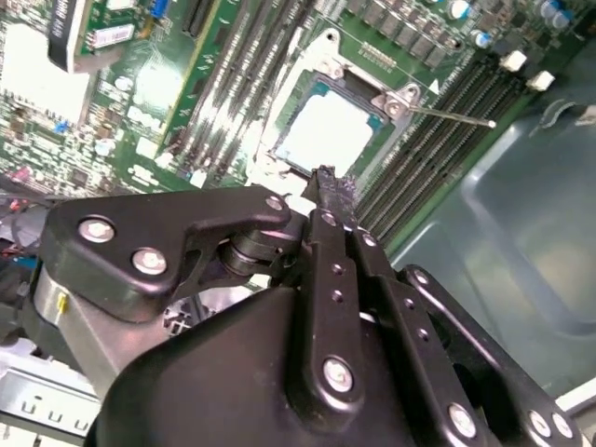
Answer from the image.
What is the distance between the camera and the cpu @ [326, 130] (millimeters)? 220 mm.
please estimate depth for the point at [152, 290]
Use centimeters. I'd estimate 6.5 cm.
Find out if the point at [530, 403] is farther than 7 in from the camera No.
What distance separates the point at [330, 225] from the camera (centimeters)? Roughly 11.7 cm from the viewpoint.
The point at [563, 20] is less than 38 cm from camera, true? Yes.
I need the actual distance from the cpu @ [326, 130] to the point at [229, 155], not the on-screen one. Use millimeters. Just about 63 mm.
